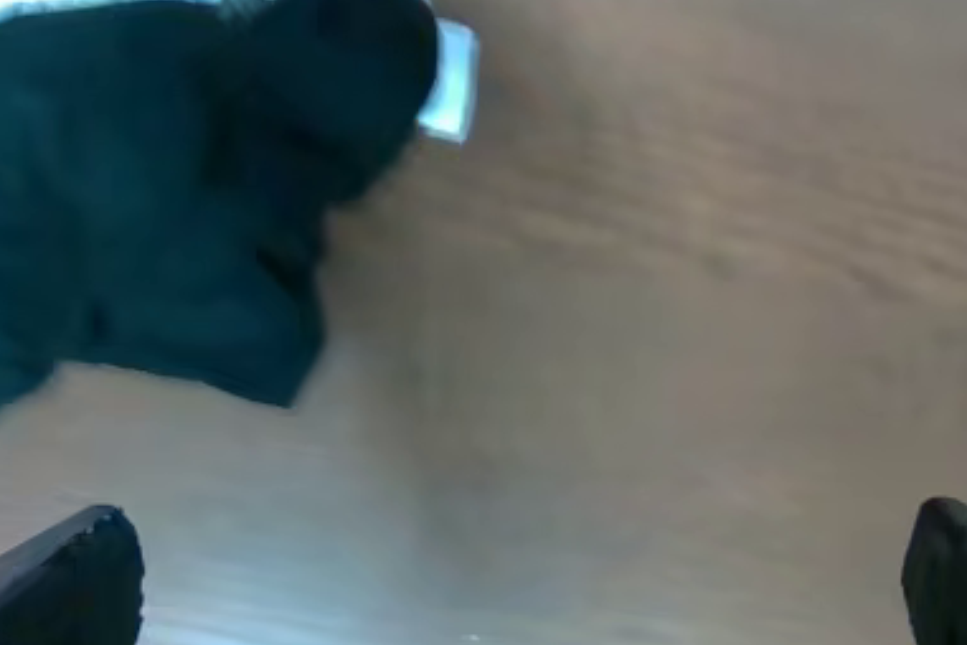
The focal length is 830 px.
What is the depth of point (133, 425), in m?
0.337
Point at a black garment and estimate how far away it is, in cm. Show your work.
Pixel: (46, 196)
Opposite edges: (46, 13), (72, 360)
Apparent size = sqrt((72 - 46)^2 + (360 - 13)^2) = 348 px
Real size: about 13.2 cm
Distance = focal length * real size / apparent size = 830 * 13.2 / 348 = 31.5 cm
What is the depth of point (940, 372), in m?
0.408
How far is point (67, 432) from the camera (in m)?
0.332
